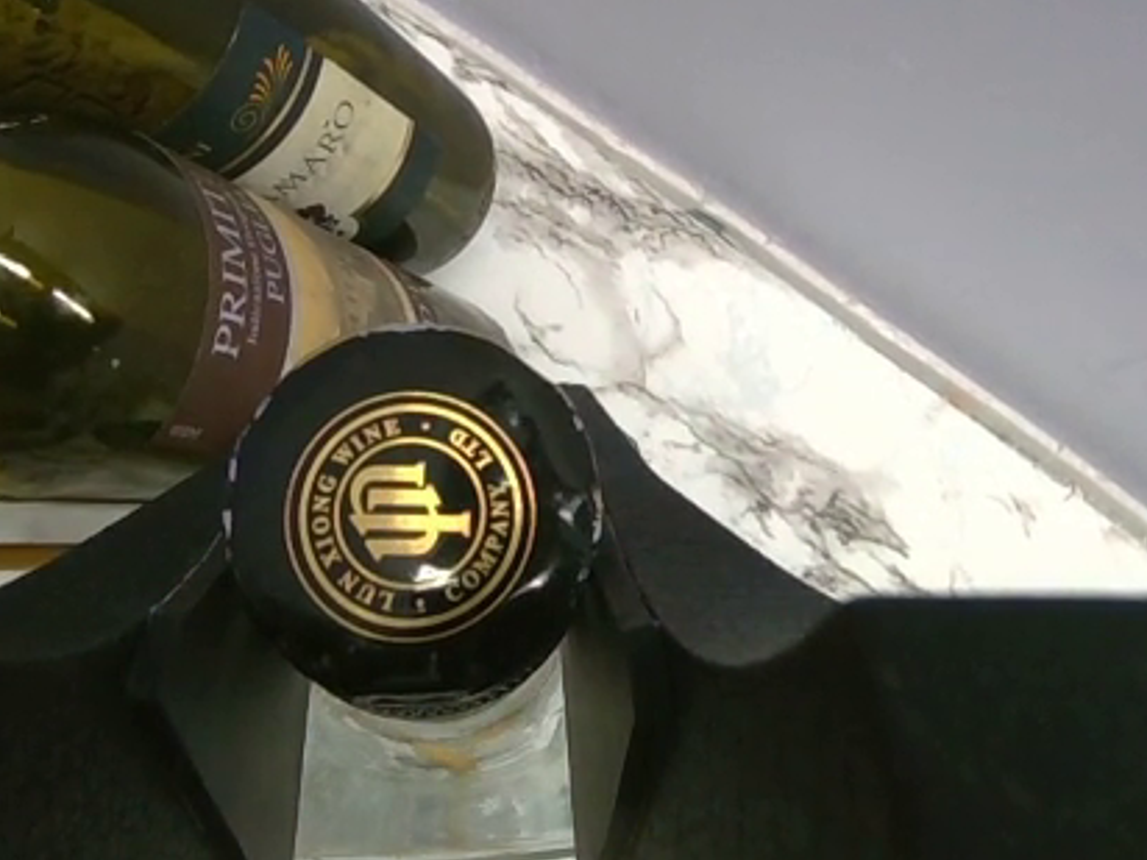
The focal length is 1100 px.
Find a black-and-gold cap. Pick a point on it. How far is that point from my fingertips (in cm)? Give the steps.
Where the fingertips would meet: at (441, 411), depth ≈ 14.9 cm
Black-and-gold cap: at (410, 480), depth ≈ 9.0 cm
Forward = object depth − fingertip depth = 9.0 − 14.9 = -5.9 cm
Right of the fingertips ≈ 0.0 cm
Down from the fingertips ≈ -0.2 cm
Total distance = √(forward² + right² + down²) = √((-5.9)² + 0.0² + (-0.2)²) = 5.9 cm
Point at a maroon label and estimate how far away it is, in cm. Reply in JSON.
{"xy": [243, 349], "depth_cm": 20.1}
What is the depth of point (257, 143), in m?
0.258
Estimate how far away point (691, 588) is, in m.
0.080
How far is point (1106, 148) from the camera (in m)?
0.357
